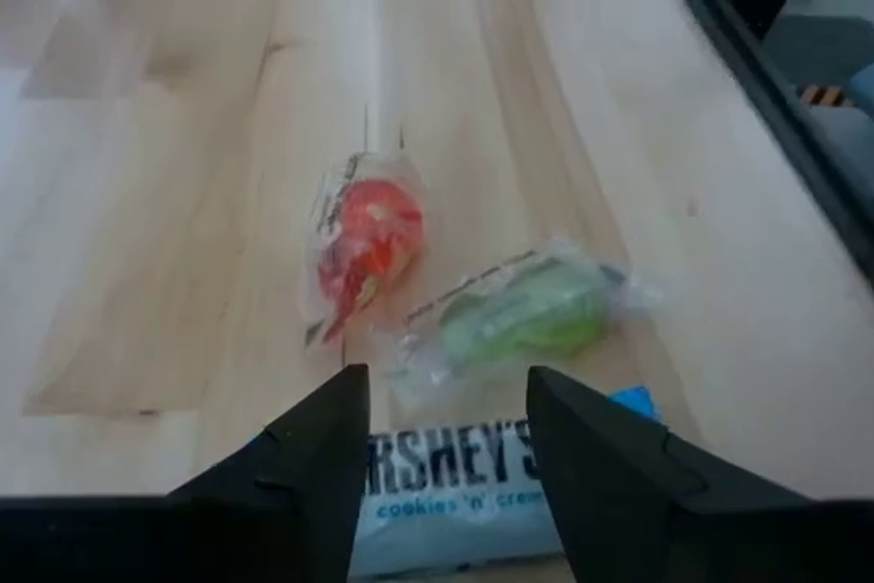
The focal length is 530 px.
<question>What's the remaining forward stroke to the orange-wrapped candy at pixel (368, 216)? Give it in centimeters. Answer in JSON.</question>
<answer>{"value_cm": 4.2}</answer>
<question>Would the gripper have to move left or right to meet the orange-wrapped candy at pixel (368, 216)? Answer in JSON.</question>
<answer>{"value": "left"}</answer>
